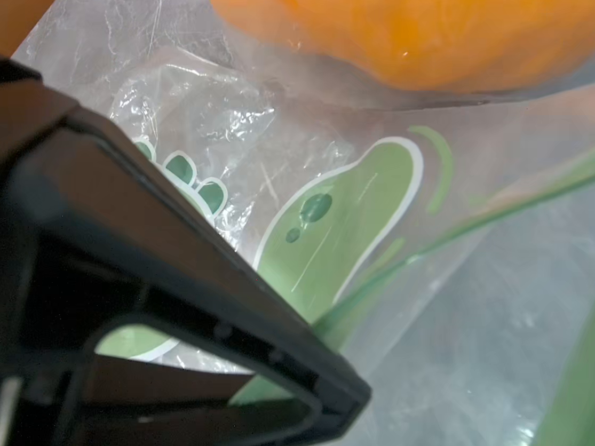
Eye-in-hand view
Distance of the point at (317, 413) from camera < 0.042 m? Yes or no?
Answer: no
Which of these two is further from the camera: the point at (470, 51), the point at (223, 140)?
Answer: the point at (223, 140)
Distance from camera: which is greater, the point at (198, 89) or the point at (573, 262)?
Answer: the point at (198, 89)
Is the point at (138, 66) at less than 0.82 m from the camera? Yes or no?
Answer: yes
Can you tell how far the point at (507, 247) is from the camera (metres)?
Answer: 0.187 m
